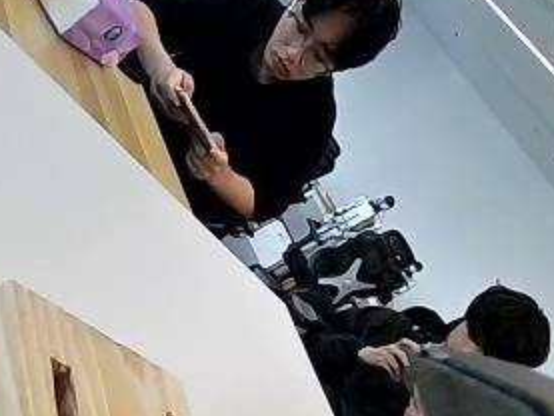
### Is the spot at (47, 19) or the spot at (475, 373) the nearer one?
the spot at (475, 373)

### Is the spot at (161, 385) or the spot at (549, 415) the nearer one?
the spot at (549, 415)

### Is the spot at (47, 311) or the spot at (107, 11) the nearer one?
the spot at (47, 311)

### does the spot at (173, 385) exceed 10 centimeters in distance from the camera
yes

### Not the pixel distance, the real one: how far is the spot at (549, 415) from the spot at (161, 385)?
25.8 centimeters

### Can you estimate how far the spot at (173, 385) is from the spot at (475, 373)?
25.7 centimeters

